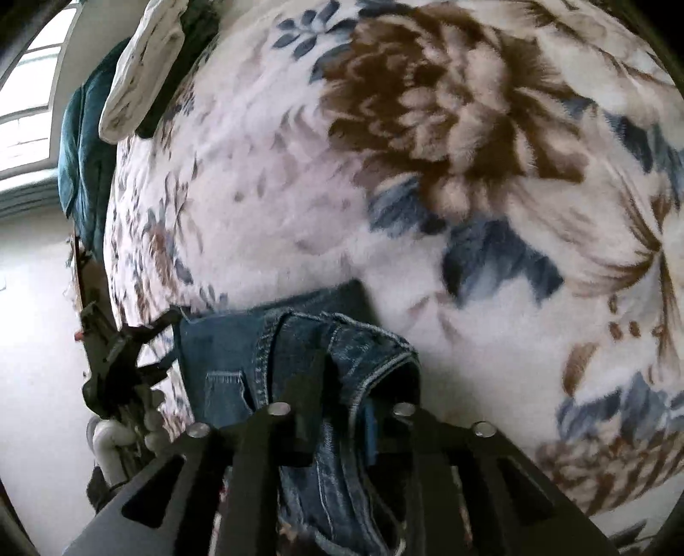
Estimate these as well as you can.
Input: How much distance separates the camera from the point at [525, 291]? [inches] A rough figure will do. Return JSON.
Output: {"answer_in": 4}
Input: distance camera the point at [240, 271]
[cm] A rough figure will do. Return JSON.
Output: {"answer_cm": 22}
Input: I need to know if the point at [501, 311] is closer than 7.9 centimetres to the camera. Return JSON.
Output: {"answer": false}
